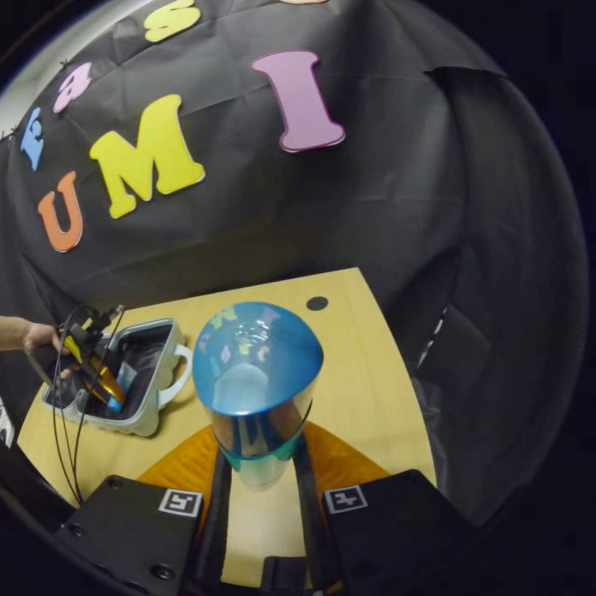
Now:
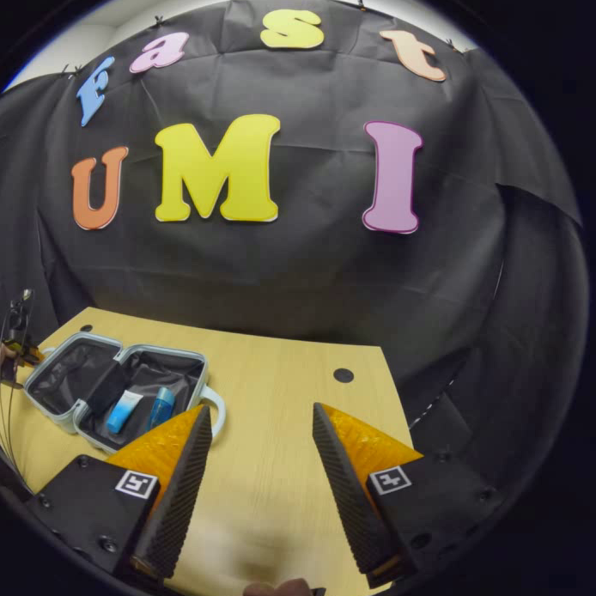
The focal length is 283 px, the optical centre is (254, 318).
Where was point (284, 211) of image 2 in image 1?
[209, 167]
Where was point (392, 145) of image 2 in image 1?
[285, 70]
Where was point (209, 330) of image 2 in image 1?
[187, 298]
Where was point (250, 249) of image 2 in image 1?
[191, 210]
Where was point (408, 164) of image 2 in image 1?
[309, 80]
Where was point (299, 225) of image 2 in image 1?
[225, 173]
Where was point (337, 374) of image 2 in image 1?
[310, 303]
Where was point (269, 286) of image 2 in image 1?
[223, 238]
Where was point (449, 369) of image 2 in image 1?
[444, 276]
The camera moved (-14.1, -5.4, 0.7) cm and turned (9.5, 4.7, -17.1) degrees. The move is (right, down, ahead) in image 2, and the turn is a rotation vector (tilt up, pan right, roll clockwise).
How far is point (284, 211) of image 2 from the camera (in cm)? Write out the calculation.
In image 1: (209, 167)
Lens distortion: too large to triangulate
Depth by eye ≈ 71.8 cm
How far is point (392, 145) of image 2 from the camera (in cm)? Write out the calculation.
In image 1: (285, 70)
Lens distortion: too large to triangulate
Depth by eye ≈ 55.4 cm
